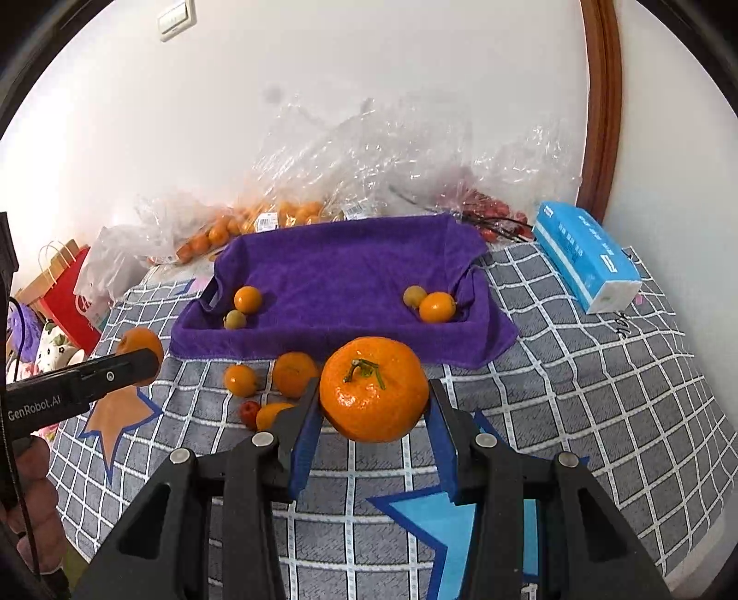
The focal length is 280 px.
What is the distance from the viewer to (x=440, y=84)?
358 millimetres

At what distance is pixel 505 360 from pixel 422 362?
7.9cm

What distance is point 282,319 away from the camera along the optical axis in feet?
1.023

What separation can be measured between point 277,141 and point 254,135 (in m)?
0.098

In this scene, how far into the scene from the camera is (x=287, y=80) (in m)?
0.350

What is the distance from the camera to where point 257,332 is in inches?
10.14

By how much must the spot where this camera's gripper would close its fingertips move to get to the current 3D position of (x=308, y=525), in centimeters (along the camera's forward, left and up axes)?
(3.0, 4.9, -11.5)

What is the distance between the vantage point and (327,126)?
386 mm

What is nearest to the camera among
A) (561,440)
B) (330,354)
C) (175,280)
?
(561,440)

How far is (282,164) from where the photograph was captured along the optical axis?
1.344 ft

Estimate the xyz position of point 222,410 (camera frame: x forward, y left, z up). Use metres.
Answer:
(0.239, 0.149, -0.094)

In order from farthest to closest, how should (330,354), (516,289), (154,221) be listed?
1. (154,221)
2. (516,289)
3. (330,354)

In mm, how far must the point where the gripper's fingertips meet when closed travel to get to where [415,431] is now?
103

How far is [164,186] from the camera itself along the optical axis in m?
0.466

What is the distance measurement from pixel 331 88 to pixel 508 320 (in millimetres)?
456

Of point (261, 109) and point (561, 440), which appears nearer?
point (561, 440)

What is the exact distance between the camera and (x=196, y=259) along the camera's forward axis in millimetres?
459

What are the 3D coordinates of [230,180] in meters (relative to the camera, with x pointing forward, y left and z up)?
(0.479, 0.294, 0.272)

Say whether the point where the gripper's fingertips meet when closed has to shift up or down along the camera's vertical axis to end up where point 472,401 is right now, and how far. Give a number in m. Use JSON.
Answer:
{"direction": "down", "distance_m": 0.035}

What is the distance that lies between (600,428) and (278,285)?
1.294 feet

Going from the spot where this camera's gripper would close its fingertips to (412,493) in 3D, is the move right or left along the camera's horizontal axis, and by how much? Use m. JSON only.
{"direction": "right", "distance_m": 0.026}

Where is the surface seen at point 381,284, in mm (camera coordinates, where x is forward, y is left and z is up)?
(334, -8, 36)

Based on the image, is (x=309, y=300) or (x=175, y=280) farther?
(x=175, y=280)

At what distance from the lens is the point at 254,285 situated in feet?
1.201

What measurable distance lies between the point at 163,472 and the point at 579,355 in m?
0.304

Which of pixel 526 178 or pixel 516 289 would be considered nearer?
pixel 516 289

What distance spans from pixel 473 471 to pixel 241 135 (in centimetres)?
58.8
